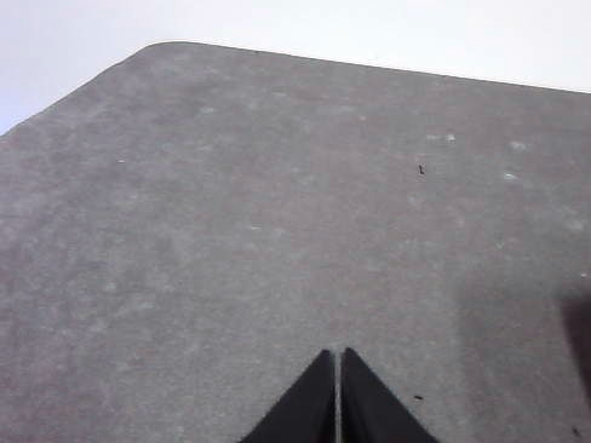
Determine whether point (589, 143) is located at a distance greater than 0.35 m from the camera. Yes or no? Yes.
Determine whether point (268, 374) is located at a distance greater than 0.15 m from the camera. Yes or no? Yes.
Determine whether point (569, 121) is located at a distance greater than 0.4 m from the camera. Yes or no? Yes.
